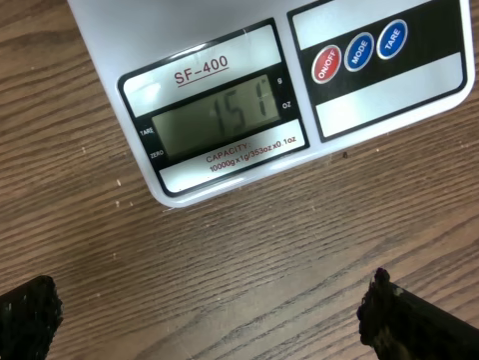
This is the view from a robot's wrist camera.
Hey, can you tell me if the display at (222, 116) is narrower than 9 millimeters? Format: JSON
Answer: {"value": false}
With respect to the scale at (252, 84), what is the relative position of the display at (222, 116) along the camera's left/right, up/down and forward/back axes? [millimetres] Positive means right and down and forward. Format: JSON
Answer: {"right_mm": -13, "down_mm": 13, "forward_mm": 3}
